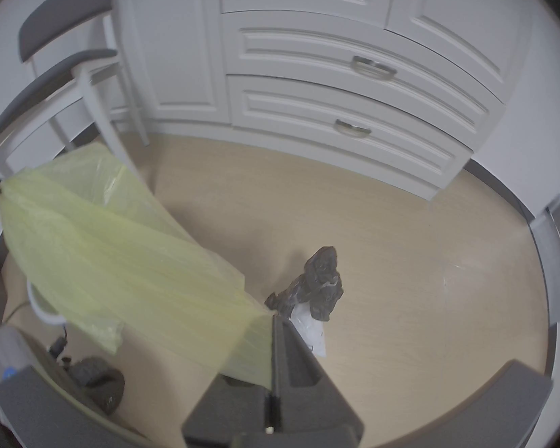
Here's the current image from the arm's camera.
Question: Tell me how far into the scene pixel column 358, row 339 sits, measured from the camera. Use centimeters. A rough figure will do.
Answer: Approximately 32 cm.

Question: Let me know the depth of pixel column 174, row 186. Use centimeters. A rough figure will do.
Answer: 50 cm from the camera.

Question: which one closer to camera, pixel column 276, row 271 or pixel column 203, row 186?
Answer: Pixel column 276, row 271 is closer to the camera.

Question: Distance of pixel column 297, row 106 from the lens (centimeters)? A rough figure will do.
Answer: The depth is 46 cm.

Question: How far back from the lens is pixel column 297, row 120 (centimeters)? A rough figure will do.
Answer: Its depth is about 50 cm.

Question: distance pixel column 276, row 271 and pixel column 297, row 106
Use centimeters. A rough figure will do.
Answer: Estimated: 46 cm.

